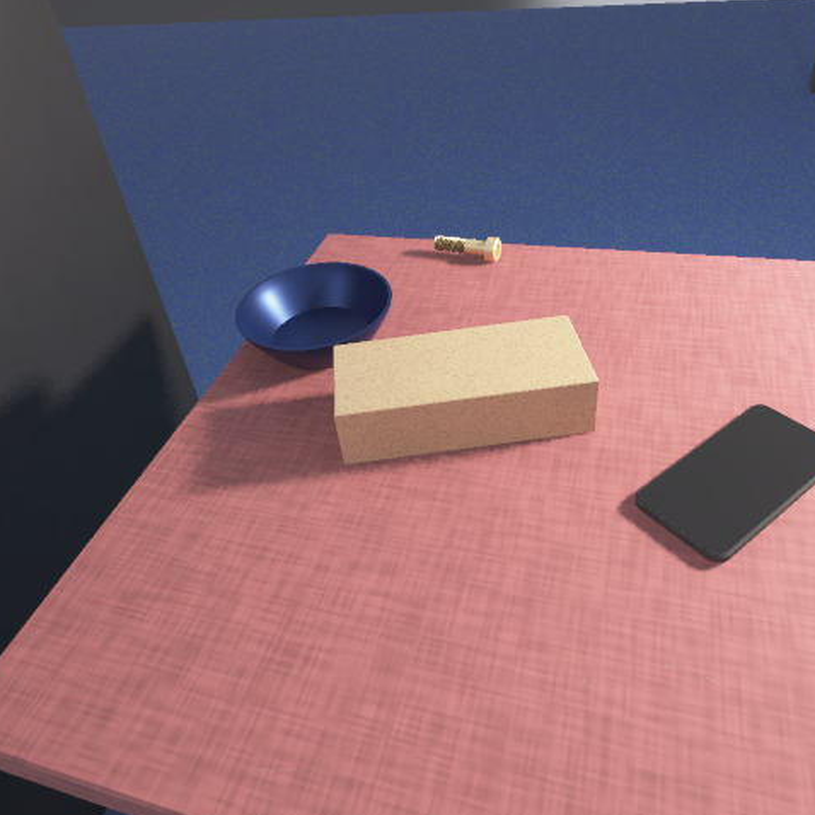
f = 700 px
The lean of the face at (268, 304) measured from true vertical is 32°.
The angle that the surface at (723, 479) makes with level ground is 0°.
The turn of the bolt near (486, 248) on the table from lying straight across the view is 24°.
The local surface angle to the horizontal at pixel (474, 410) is 90°.
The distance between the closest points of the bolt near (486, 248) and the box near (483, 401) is 0.171 m.
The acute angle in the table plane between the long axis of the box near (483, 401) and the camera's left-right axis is 5°.
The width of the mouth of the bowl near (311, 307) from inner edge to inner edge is 0.134 m.
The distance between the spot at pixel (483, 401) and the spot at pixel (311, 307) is 0.250 m.
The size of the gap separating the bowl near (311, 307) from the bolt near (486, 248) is 0.111 m.
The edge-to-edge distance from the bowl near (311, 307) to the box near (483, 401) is 0.009 m.
